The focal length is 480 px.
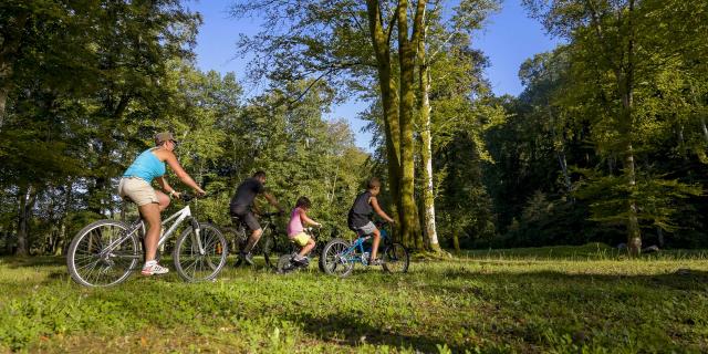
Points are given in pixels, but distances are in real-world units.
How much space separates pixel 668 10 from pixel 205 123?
3006 centimetres

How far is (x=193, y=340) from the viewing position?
4.27m

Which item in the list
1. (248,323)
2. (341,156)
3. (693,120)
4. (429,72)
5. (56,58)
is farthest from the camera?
(341,156)

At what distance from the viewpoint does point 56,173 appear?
49.0 feet

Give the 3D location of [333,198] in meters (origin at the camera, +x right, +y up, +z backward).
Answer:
(-1.97, -2.08, -46.16)

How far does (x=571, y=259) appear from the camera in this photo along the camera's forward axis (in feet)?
51.1

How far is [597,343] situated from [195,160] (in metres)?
41.5

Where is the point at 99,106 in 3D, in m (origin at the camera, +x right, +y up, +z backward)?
(-13.81, 3.80, -25.98)

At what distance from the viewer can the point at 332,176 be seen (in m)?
49.0

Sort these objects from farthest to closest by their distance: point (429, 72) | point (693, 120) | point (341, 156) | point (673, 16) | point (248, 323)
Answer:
point (341, 156)
point (693, 120)
point (429, 72)
point (673, 16)
point (248, 323)

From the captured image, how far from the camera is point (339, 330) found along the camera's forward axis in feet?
16.0

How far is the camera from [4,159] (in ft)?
44.9

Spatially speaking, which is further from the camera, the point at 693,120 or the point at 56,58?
the point at 693,120

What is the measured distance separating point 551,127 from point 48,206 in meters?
44.4

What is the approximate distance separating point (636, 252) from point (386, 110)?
34.1 ft

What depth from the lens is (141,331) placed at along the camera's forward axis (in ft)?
14.5

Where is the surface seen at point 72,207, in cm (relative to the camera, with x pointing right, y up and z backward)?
(-1841, -199, -3138)

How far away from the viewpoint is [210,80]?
4272cm

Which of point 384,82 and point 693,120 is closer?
point 384,82

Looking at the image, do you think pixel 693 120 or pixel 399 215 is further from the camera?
pixel 693 120

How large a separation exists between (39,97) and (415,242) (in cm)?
1930

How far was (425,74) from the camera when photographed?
2102cm

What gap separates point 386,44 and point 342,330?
453 inches
